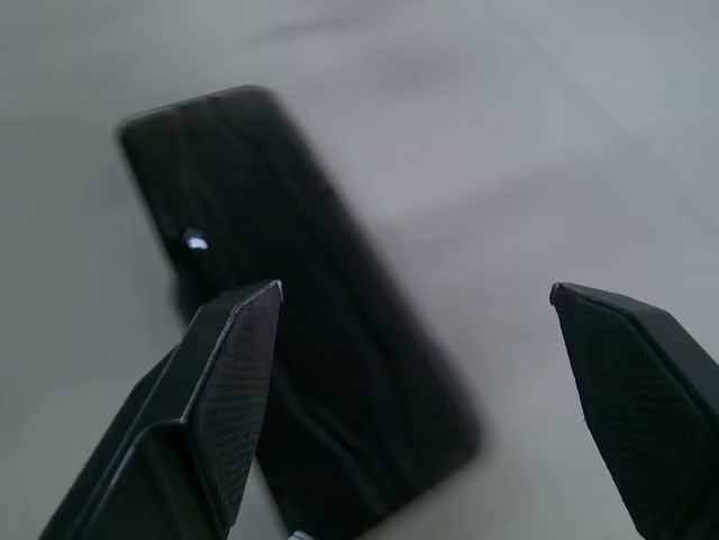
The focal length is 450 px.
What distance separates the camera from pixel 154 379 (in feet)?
0.205

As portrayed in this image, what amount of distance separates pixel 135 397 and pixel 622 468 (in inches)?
3.09

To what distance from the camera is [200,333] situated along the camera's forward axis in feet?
0.227

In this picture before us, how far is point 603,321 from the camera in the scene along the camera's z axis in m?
0.079

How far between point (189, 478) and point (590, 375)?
7.3 cm

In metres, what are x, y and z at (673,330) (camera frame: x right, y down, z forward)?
(0.051, 0.010, 0.070)

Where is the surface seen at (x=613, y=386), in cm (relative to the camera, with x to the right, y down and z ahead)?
(4.5, 2.0, 7.6)

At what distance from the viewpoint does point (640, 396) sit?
0.069 meters

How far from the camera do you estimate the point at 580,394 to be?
0.292 feet

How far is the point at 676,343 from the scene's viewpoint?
67mm

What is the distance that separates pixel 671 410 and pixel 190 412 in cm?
6.7

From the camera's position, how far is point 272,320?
9.6 cm

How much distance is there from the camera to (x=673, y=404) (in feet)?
0.204

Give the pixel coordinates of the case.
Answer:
(302, 359)
